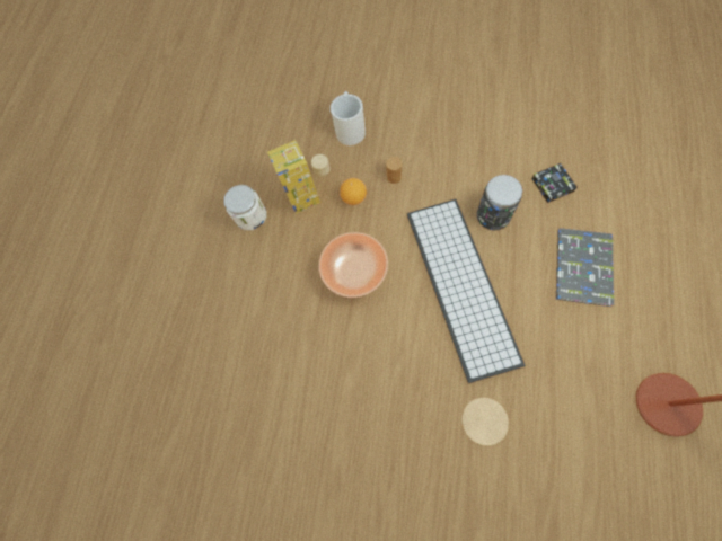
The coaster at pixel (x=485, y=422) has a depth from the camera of 37.3 inches.
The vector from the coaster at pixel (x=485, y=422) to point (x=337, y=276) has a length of 18.2 inches.
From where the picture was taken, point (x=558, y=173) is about 43.8 inches away.
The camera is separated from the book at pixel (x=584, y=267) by 40.8 inches.
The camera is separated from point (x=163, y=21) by 56.7 inches.
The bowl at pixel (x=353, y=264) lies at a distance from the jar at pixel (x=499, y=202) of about 14.4 inches.
